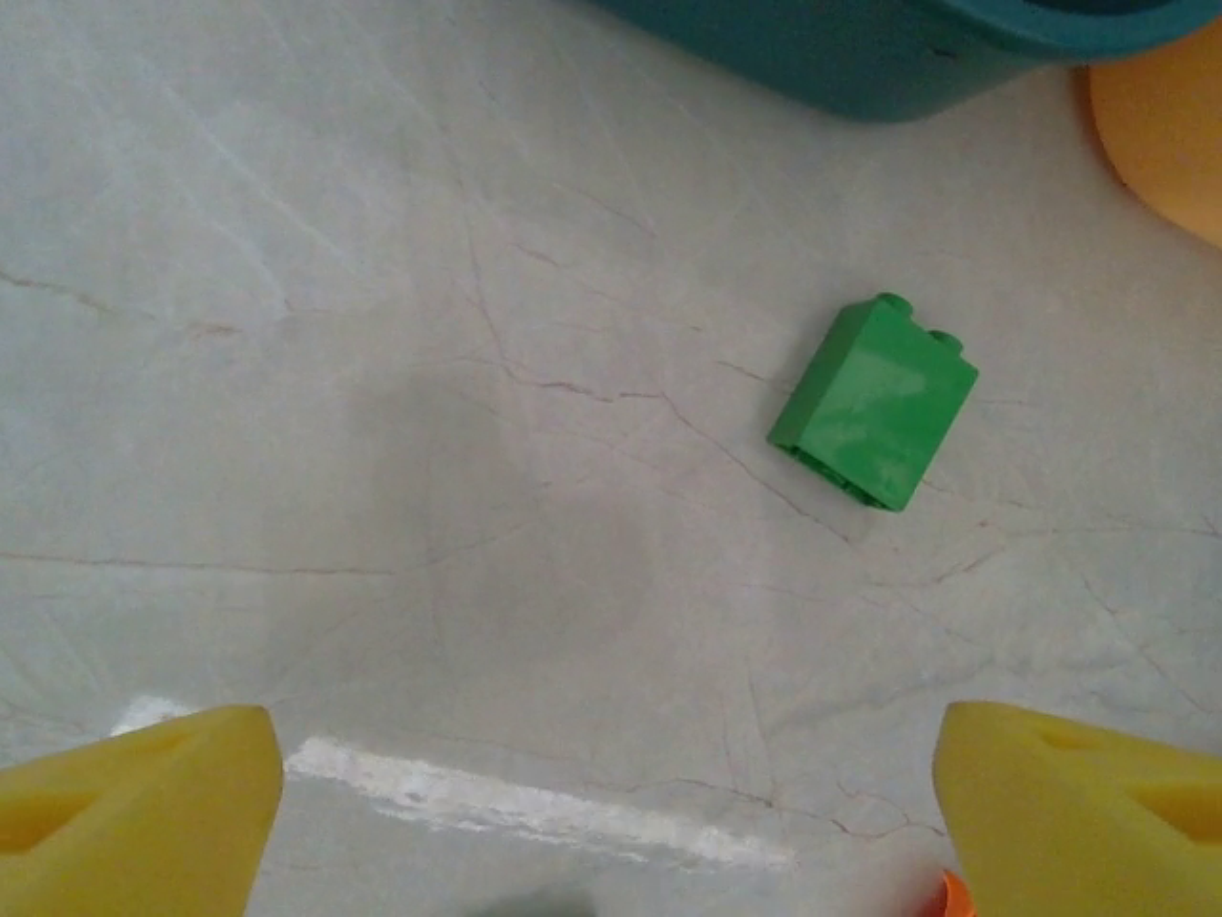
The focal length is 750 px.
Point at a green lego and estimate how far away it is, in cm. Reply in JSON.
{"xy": [867, 419], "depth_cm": 16.6}
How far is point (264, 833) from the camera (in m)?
0.090
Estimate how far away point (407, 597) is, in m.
0.162
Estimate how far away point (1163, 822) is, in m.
0.063
